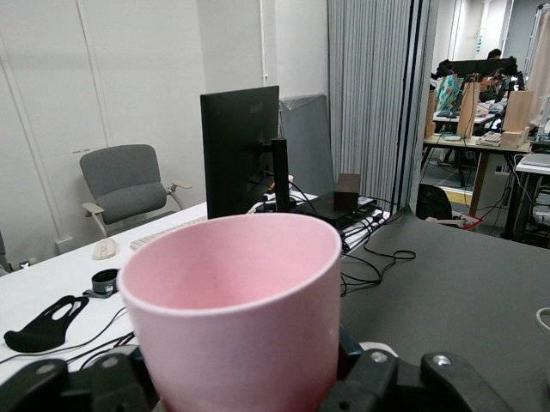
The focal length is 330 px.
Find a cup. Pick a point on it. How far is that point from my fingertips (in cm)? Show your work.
Where the fingertips would meet: pixel (256, 335), depth: about 16.4 cm
Cup: pixel (232, 298), depth: about 14.0 cm
Forward = object depth - fingertip depth = 14.0 - 16.4 = -2.4 cm
Right of the fingertips: about -0.9 cm
Down from the fingertips: about -2.5 cm
Total distance = sqrt(forward^2 + right^2 + down^2) = sqrt((-2.4)^2 + (-0.9)^2 + (-2.5)^2) = 3.6 cm
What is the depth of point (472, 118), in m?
2.400
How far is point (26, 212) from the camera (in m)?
1.855
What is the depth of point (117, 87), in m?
2.071
